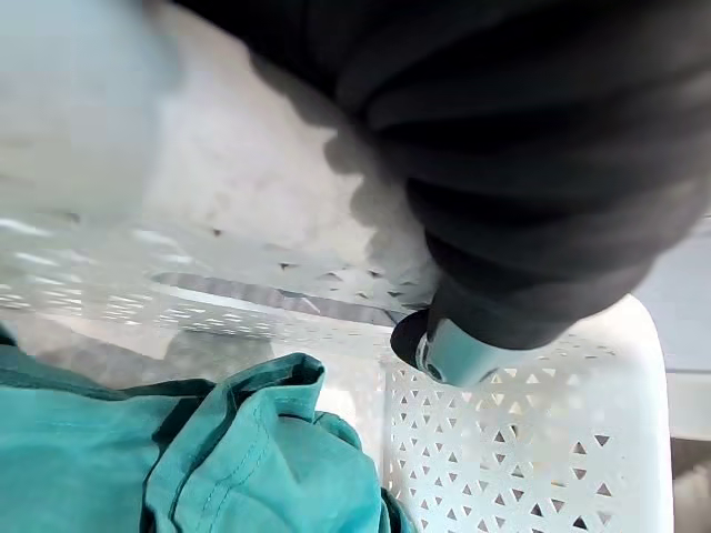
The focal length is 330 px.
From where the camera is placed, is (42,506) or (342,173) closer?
(342,173)

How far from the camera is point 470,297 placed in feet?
0.235

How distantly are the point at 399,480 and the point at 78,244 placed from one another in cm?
24.6

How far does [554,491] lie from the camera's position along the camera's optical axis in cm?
15.5

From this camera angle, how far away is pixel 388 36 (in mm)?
44

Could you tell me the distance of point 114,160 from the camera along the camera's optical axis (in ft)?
0.173

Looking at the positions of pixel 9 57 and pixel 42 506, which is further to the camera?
pixel 42 506

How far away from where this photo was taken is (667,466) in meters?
0.130

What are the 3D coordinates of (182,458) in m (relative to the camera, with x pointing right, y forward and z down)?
(-0.075, 0.139, 0.074)

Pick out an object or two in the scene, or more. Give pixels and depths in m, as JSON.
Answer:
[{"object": "teal cloth", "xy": [167, 455], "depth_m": 0.137}]

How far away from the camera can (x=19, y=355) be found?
14.1 centimetres

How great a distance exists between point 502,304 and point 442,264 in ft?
0.047

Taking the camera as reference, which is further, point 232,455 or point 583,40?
point 232,455

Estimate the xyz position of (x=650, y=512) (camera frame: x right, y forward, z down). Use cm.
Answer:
(10.8, 12.5, 8.9)

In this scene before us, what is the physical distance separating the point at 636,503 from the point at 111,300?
8.51 inches

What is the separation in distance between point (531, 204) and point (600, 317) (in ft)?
0.309

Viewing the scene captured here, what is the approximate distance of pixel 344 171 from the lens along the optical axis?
0.063 m

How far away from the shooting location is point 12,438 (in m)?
0.117
